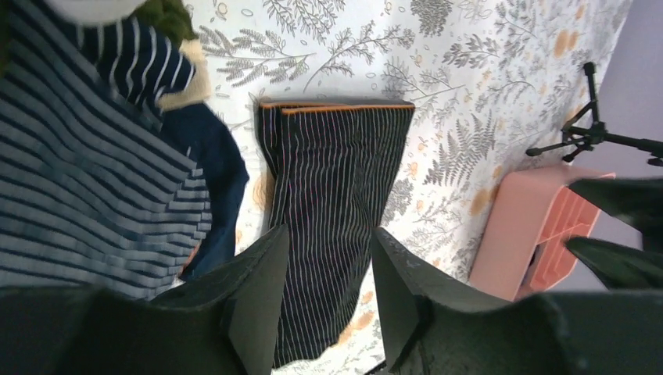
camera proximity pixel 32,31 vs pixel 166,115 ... Pixel 32,31
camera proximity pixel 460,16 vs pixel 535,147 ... Pixel 460,16
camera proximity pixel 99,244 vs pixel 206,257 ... Pixel 99,244
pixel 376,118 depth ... 0.30m
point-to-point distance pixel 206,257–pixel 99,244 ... 0.08m
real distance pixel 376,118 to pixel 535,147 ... 0.42m
